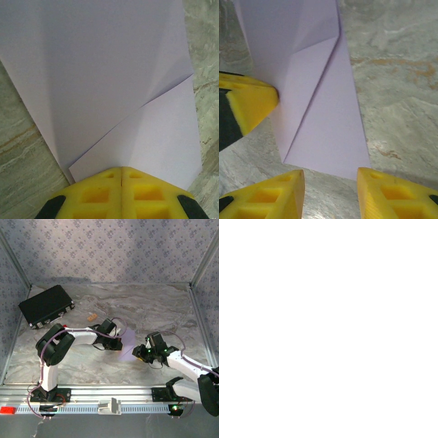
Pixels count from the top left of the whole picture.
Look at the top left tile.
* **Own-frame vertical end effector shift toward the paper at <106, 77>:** up
